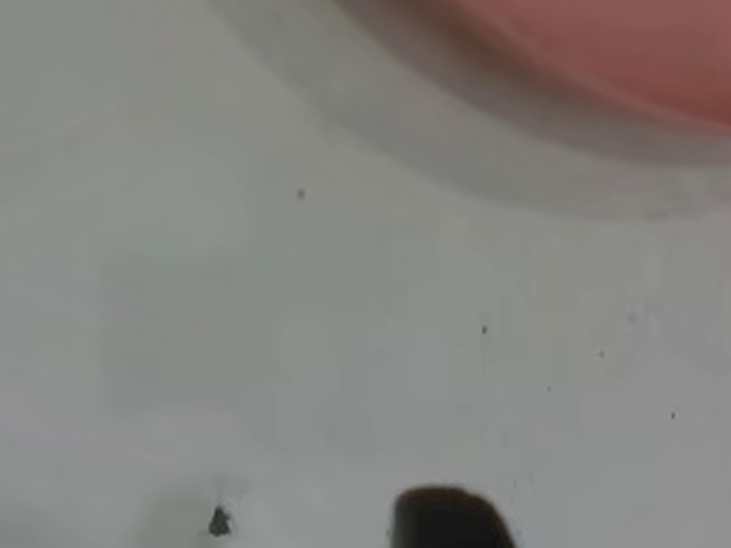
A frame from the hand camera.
| the spot at (582, 289) observed depth | 316 mm. |
| measured depth of the spot at (551, 461) | 308 mm. |
| lens-to-spot at (580, 46) distance | 314 mm. |
| sensor-to-spot at (331, 176) distance | 297 mm. |
